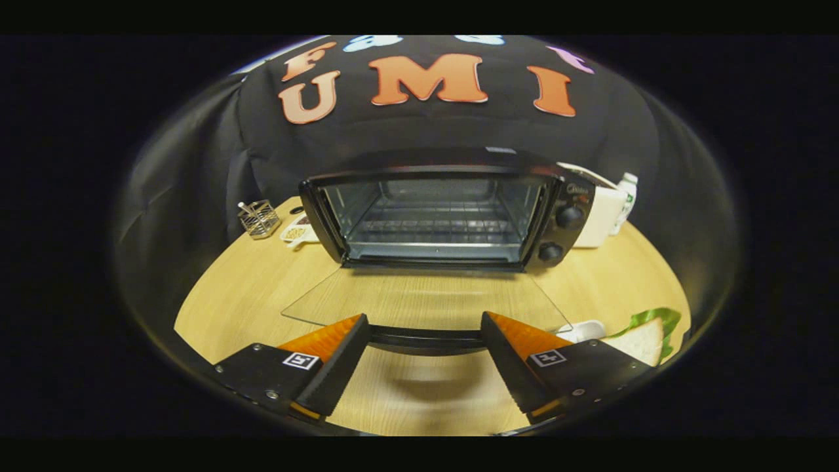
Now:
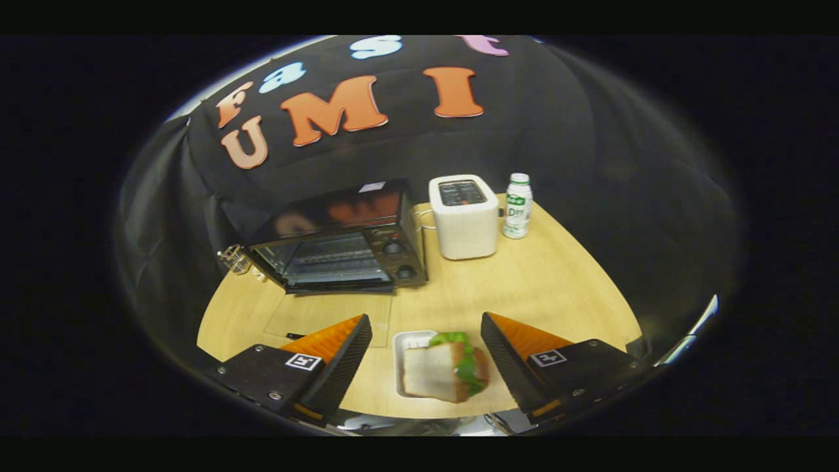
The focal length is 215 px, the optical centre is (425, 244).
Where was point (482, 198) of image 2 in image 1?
[610, 187]
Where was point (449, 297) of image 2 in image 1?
[577, 289]
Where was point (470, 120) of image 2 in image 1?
[562, 119]
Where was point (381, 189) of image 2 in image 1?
[515, 153]
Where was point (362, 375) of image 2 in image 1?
[491, 392]
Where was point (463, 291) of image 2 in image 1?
[587, 283]
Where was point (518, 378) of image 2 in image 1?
on the gripper
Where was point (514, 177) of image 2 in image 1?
[626, 175]
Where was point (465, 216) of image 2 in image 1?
[601, 200]
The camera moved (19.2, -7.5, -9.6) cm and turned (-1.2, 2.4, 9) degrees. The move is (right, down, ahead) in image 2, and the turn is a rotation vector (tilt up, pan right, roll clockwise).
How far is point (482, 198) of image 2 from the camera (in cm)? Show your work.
Same point in image 1: (610, 187)
Lens distortion: too large to triangulate
Depth ≈ 37.8 cm
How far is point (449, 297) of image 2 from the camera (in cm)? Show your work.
Same point in image 1: (577, 289)
Lens distortion: too large to triangulate
Depth ≈ 38.0 cm
